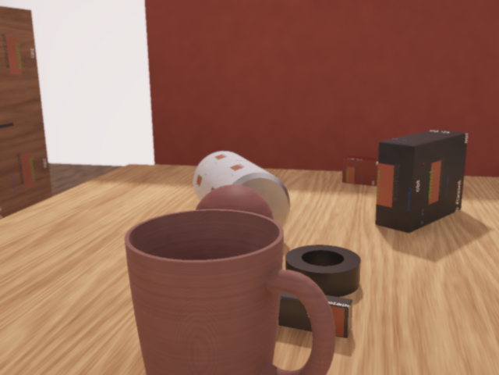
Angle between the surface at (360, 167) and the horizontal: 90 degrees
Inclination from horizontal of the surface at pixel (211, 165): 38 degrees
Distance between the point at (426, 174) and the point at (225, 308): 13.3 inches
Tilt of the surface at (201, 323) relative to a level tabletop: 86 degrees
